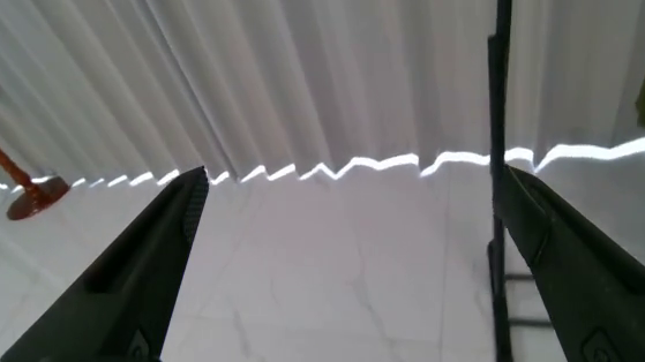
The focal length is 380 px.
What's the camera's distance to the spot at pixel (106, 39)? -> 1.453m
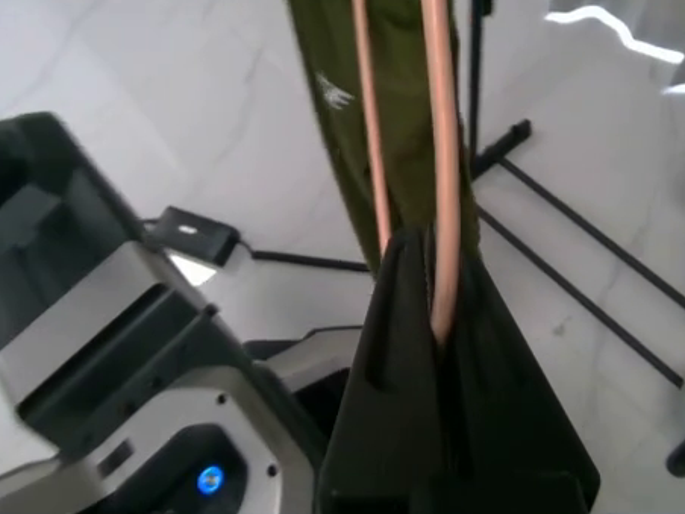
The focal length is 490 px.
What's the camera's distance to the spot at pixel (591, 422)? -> 0.883m
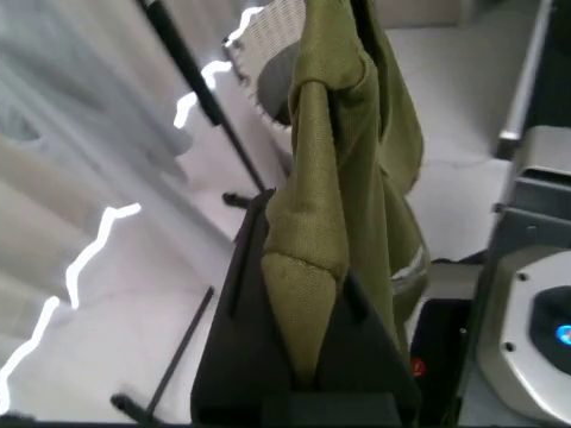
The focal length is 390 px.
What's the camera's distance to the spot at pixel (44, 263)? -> 1.218m
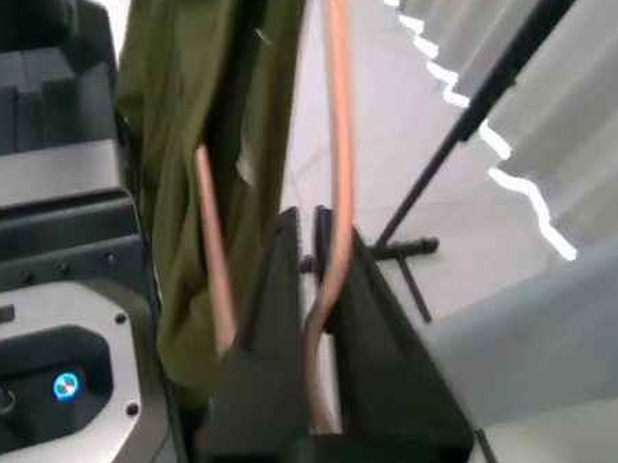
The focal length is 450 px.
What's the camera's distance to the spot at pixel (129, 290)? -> 0.312m
